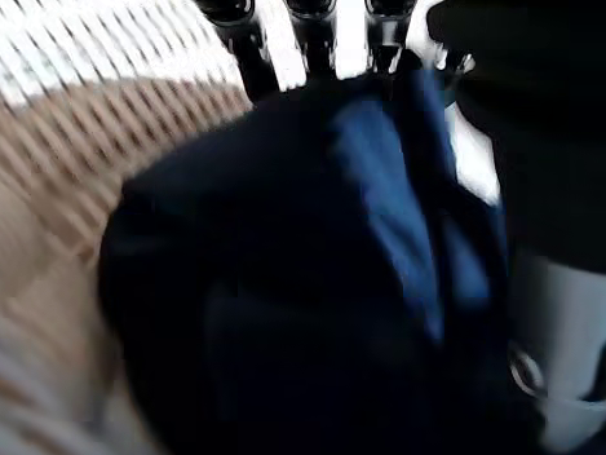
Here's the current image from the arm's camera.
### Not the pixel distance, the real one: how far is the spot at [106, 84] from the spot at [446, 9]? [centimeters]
It's about 12.8 centimeters.

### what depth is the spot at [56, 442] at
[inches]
That's 3.0 inches.

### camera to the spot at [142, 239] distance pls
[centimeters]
I'd estimate 10.9 centimeters.

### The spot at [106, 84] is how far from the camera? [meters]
Around 0.150 meters.

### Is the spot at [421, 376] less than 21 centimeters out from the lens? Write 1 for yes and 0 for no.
1

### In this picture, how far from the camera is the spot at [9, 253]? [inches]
Maybe 3.7 inches.

